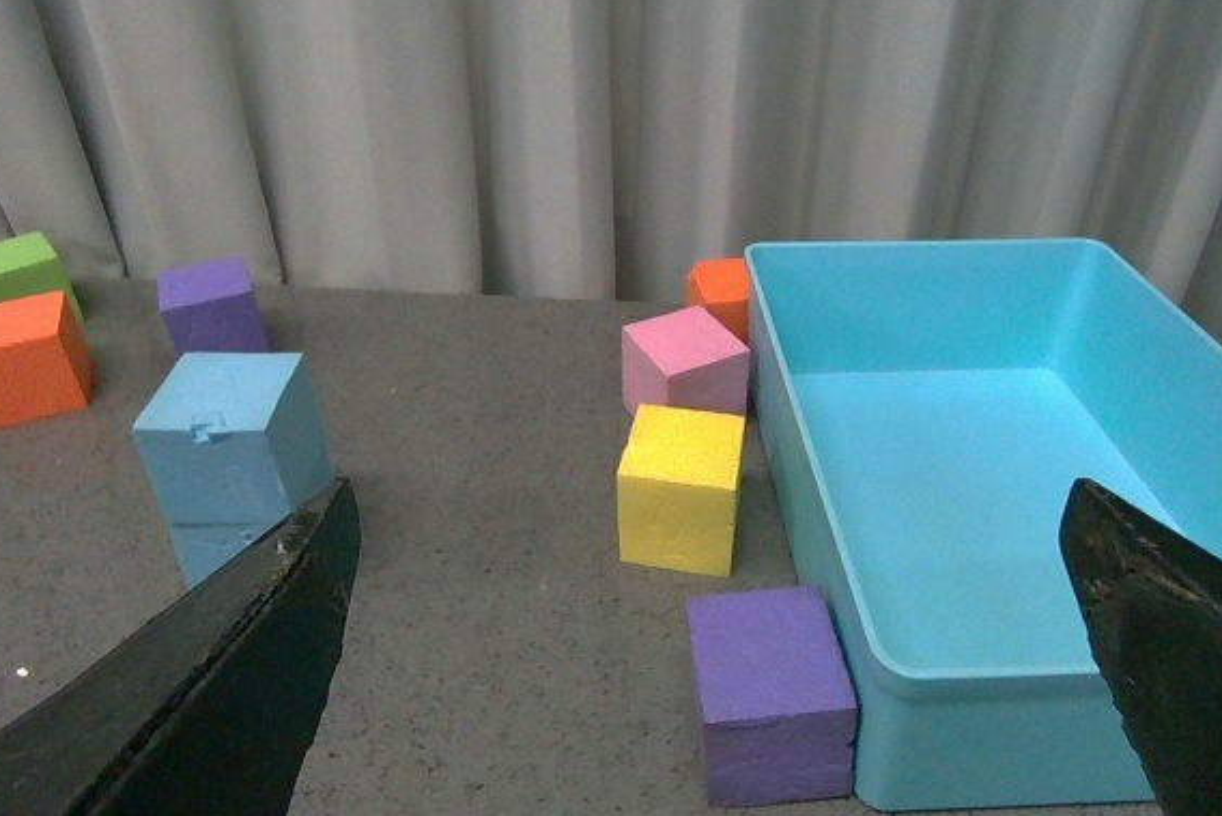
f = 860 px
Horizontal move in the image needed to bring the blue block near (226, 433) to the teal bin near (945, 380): right.
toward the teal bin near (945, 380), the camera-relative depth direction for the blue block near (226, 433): farther
